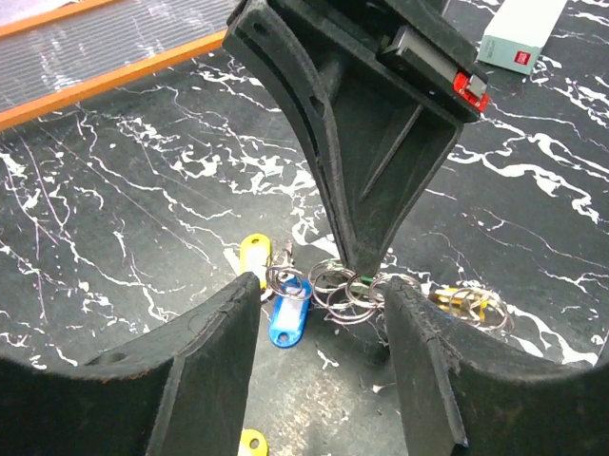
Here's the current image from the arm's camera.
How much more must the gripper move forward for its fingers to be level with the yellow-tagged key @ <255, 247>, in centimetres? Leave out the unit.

10.1

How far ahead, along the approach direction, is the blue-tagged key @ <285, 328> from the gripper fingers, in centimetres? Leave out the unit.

3.9

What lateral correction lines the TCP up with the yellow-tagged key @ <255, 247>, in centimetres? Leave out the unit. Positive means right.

-5.0

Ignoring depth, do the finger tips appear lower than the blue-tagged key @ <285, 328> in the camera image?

no

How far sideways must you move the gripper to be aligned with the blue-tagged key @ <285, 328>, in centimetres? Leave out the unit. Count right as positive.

-2.4

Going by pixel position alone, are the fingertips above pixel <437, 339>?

yes

